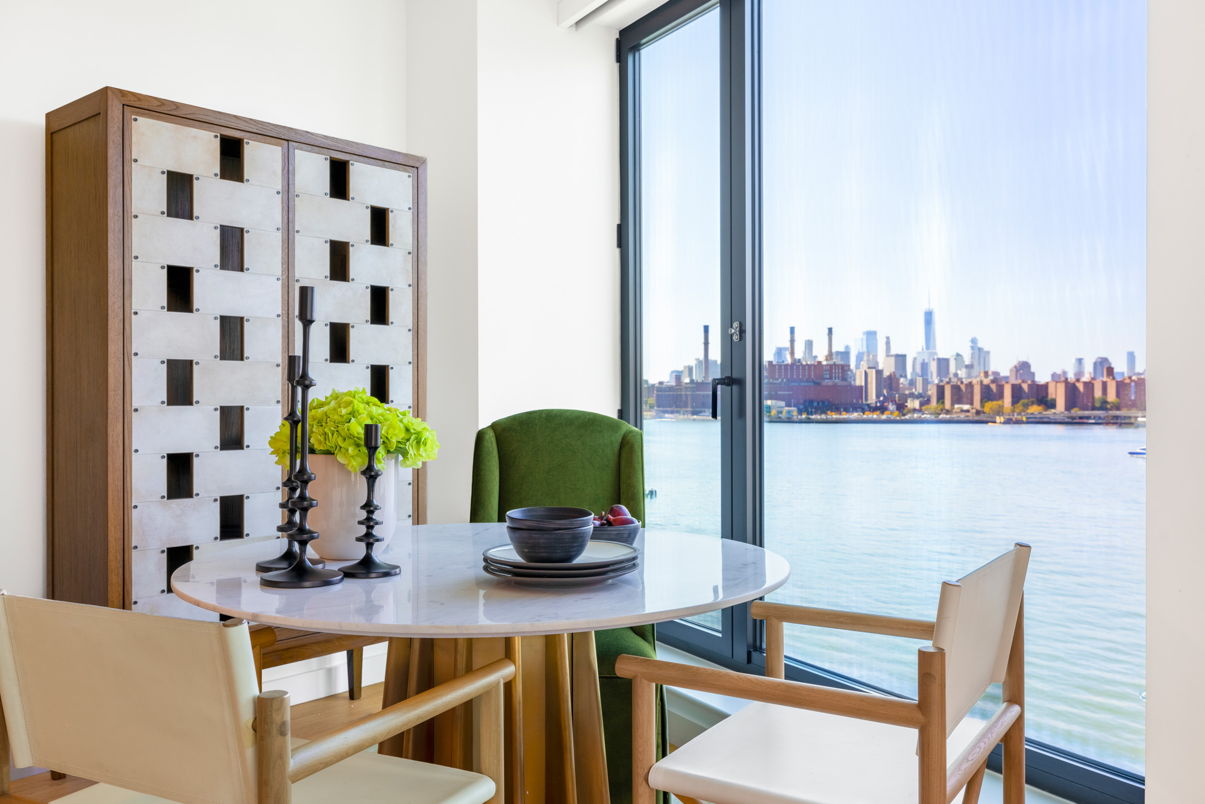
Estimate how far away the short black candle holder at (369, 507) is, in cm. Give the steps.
Endpoints: (365, 425), (386, 577)
Real size: about 28.2 cm
Size in pixels = sqrt((386 - 365)^2 + (577 - 425)^2) = 153 px
Focal length: about 810 px
Depth = focal length * real size / size in pixels = 810 * 28.2 / 153 = 149.3 cm
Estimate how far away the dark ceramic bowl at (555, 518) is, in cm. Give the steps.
Endpoints: (505, 517), (593, 517)
Real size: about 15.7 cm
Size in pixels = 593 - 505 = 88 px
Depth = focal length * real size / size in pixels = 810 * 15.7 / 88 = 144.5 cm
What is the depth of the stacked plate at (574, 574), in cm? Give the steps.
Endpoints: (482, 567), (637, 560)
Real size: about 26.4 cm
Size in pixels = sqrt((637 - 482)^2 + (567 - 560)^2) = 155 px
Depth = focal length * real size / size in pixels = 810 * 26.4 / 155 = 138.0 cm
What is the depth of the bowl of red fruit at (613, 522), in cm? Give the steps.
Endpoints: (593, 525), (641, 525)
Real size: about 9.6 cm
Size in pixels = 641 - 593 = 48 px
Depth = focal length * real size / size in pixels = 810 * 9.6 / 48 = 162.0 cm
